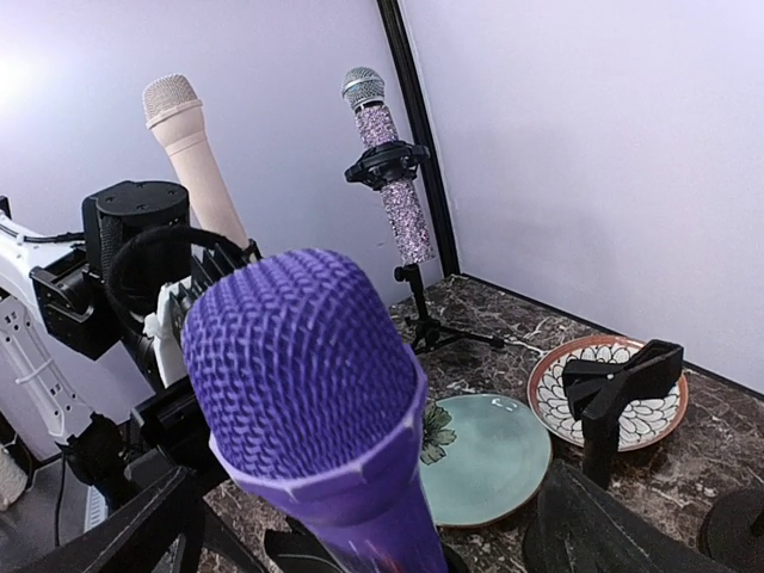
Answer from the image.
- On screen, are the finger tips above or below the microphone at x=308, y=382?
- below
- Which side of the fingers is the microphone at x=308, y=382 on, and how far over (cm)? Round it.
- left: 1 cm
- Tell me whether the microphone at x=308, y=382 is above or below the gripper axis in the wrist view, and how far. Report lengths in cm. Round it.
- up: 4 cm
